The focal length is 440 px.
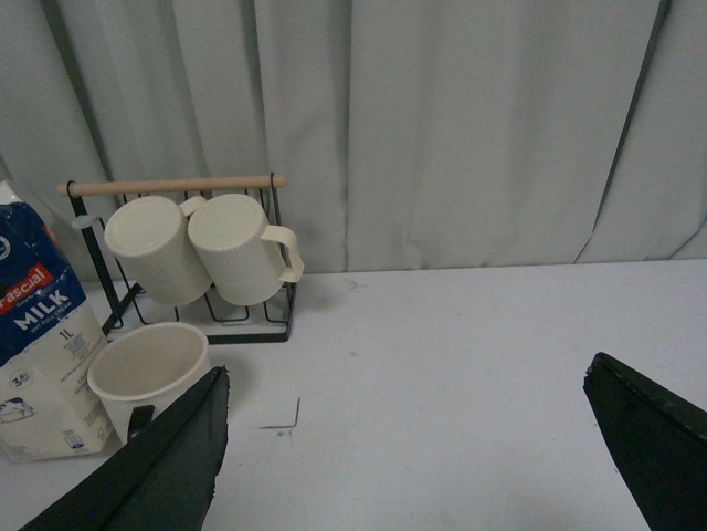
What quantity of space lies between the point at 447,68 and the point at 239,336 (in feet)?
1.234

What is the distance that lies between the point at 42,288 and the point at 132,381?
0.120 meters

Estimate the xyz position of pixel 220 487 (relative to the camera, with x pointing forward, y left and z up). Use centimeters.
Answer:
(35.6, 10.9, -17.6)

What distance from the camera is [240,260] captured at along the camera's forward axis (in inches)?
16.53

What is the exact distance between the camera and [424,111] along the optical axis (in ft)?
1.607

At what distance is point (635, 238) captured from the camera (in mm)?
611

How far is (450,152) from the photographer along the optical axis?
522mm

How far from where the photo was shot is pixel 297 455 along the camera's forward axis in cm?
38.0

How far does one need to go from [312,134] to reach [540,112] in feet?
0.857

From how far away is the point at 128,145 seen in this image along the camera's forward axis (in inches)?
20.31

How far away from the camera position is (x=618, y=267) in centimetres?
63.3

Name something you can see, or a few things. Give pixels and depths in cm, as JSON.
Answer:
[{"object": "milk", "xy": [40, 354], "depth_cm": 31.5}, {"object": "cup", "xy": [148, 358], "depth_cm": 40.5}]

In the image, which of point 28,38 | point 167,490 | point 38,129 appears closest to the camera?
point 167,490

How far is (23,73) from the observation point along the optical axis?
457mm

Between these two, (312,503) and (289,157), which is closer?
(312,503)

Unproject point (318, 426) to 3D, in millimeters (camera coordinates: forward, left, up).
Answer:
(406, 33, -144)

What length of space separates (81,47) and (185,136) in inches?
5.15

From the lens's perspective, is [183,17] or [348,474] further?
[183,17]
